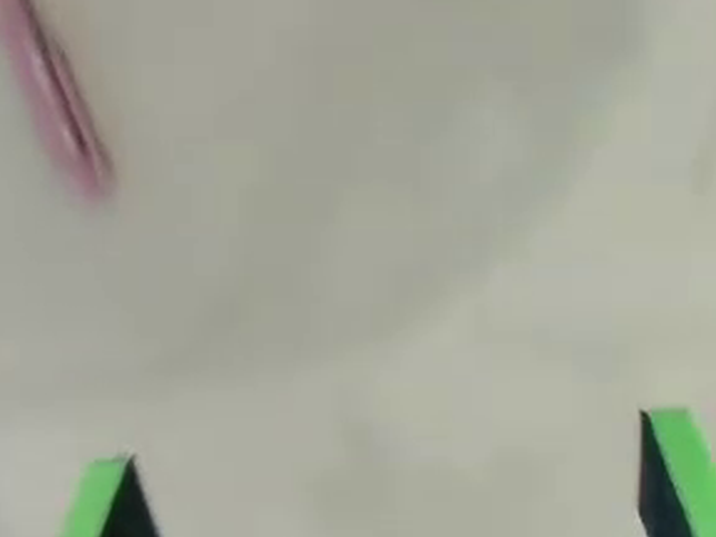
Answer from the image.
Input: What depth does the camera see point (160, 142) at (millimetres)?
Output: That's 245 mm.
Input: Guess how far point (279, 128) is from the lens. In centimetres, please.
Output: Its depth is about 24.6 cm.
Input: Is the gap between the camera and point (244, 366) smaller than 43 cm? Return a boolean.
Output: True
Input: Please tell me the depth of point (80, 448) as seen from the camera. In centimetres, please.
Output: I'd estimate 31.0 cm.
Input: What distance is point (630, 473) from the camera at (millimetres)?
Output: Maybe 339 mm.
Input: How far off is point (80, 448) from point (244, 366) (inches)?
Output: Around 2.9 in.
